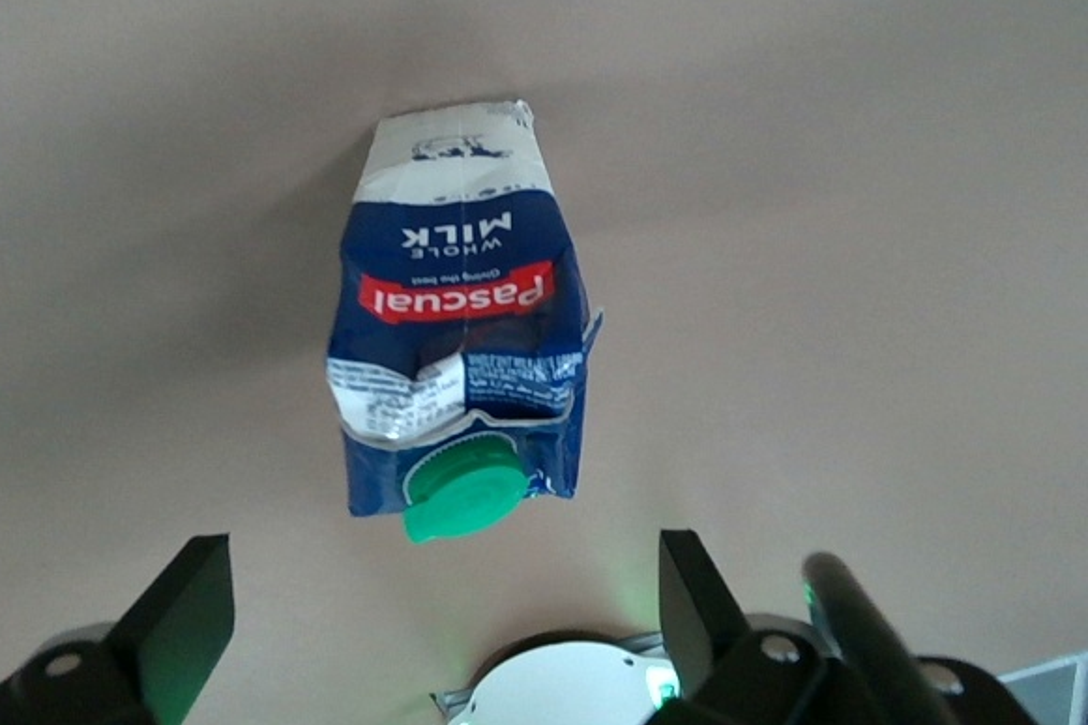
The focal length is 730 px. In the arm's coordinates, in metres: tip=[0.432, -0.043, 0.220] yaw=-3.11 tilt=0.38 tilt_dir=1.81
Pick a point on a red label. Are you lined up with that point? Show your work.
Red label: at (457, 296)
Spot straight below the gripper: (442, 481)
Gap right in the picture ≈ 0.007 m
Gap up in the picture ≈ 0.034 m
Picture right, in the arm's axes = (cos(yaw), sin(yaw)) = (cos(-3.11), sin(-3.11)) = (-1.000, -0.032)
Picture up, in the arm's axes = (-sin(yaw), cos(yaw)) = (0.032, -1.000)
Move = gap right · picture right + gap up · picture up = 0.007 · (-1.000, -0.032) + 0.034 · (0.032, -1.000) = (-0.006, -0.034) m
New position = tip + move = (0.432, -0.043) + (-0.006, -0.034) = (0.426, -0.077) m
Length of the move = √((-0.006)² + (-0.034)²) = 0.035 m
Lined up (within 0.02 m)? 0.035 ≥ 0.02, so no
